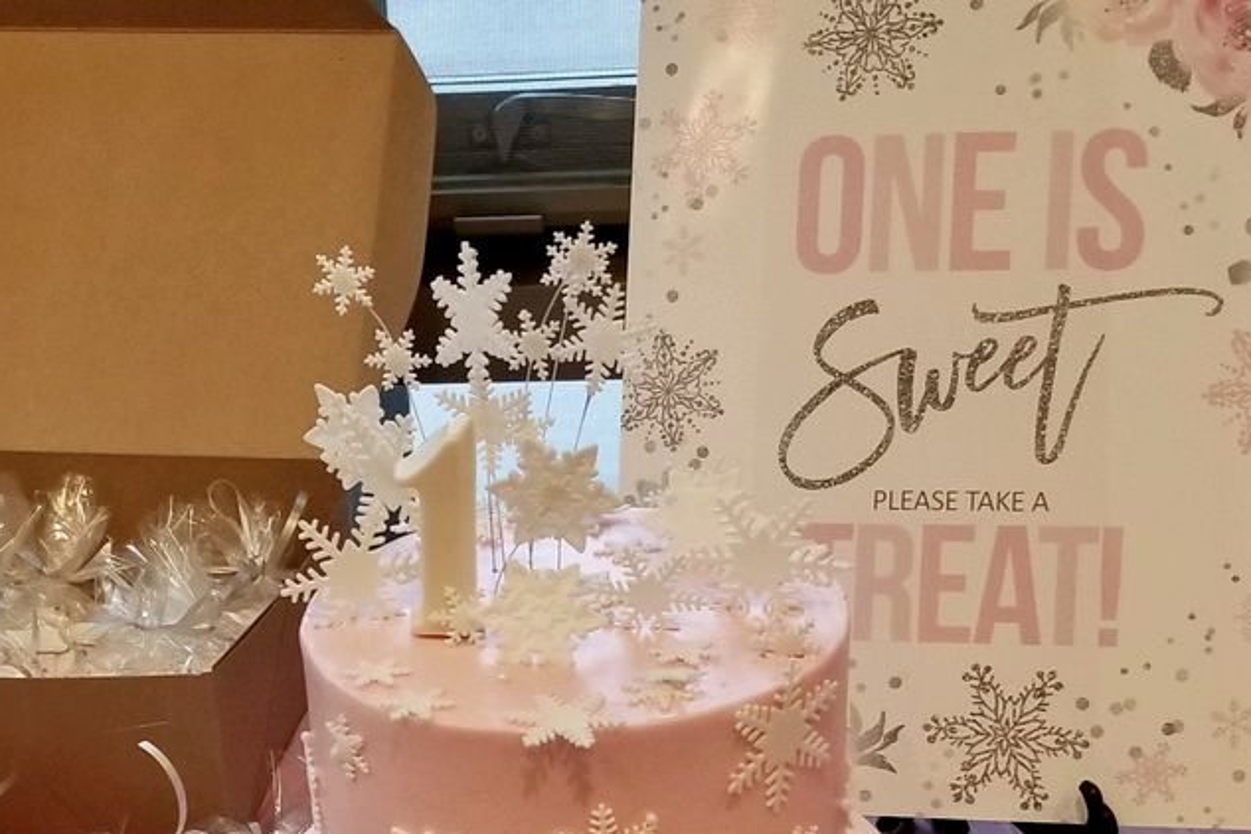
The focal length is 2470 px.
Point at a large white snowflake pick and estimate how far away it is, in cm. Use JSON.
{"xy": [473, 319], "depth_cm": 84.8}
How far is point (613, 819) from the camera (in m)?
0.804
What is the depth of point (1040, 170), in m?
1.004
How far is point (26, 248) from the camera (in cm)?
122.5
